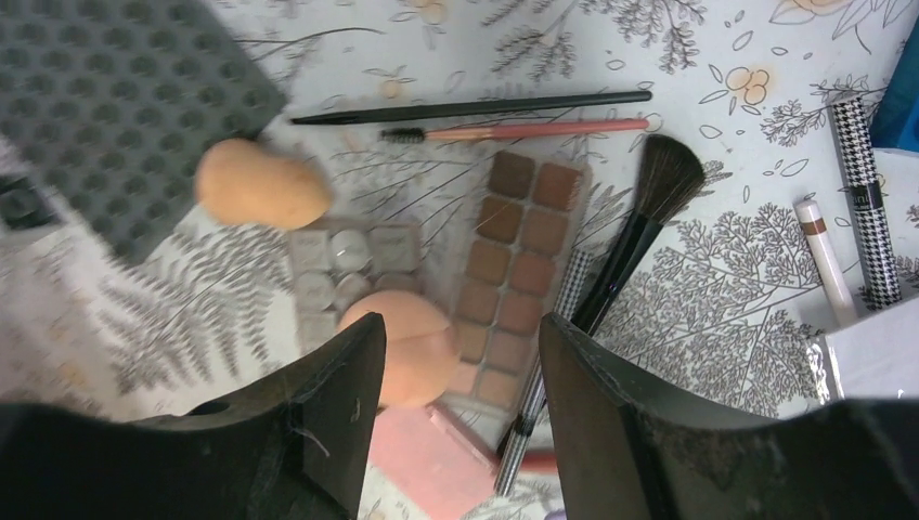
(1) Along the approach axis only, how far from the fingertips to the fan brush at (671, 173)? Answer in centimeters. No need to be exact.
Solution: 7cm.
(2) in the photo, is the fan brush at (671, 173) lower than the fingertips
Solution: No.
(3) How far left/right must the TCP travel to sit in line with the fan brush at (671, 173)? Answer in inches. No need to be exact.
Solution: Right: 3in.
